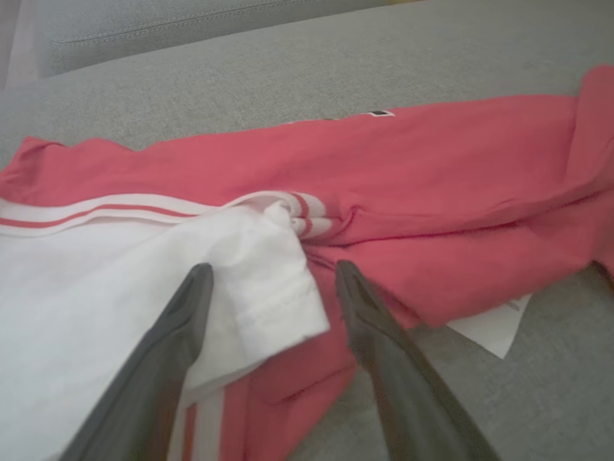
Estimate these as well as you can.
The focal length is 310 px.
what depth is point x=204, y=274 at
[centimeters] about 9.2 cm
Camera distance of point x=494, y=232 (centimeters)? about 12.6 cm
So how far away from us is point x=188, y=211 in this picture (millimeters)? about 132 mm
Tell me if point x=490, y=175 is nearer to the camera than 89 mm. no
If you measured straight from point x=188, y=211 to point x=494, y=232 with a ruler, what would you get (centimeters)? about 12.3 cm
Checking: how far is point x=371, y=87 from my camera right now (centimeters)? about 22.6 cm
